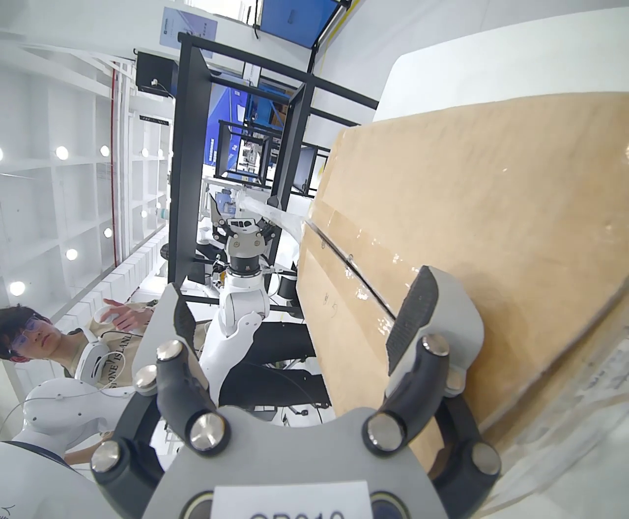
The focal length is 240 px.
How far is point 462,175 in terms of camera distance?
110 millimetres

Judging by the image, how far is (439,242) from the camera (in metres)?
0.117

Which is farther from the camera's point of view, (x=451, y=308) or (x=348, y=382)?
(x=348, y=382)

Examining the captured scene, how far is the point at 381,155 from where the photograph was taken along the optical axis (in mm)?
180

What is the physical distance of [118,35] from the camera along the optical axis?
252.2cm

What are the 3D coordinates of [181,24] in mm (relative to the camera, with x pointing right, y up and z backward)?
(-1443, 2793, -2563)

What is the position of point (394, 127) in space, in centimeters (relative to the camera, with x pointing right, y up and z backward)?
(6.5, 9.5, -16.6)

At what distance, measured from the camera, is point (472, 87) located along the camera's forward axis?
29.1 centimetres

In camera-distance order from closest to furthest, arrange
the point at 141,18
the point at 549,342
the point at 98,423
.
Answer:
the point at 549,342
the point at 98,423
the point at 141,18

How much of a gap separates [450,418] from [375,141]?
0.190 m

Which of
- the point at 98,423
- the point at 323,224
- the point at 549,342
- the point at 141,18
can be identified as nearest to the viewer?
the point at 549,342

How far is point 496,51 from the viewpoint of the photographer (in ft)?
0.846

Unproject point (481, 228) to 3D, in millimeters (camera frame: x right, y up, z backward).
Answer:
(75, 13, -97)

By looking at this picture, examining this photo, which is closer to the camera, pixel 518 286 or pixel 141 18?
pixel 518 286

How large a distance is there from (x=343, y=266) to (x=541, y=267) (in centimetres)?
14.4

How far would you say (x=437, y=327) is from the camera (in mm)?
75

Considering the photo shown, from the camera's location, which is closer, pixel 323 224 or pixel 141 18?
pixel 323 224

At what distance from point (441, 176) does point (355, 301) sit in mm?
106

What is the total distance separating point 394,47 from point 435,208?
6.992 feet

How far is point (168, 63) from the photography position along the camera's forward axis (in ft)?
8.881

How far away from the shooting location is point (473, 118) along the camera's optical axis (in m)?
0.106

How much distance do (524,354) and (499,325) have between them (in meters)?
0.012

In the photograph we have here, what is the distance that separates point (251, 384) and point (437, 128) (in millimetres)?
934
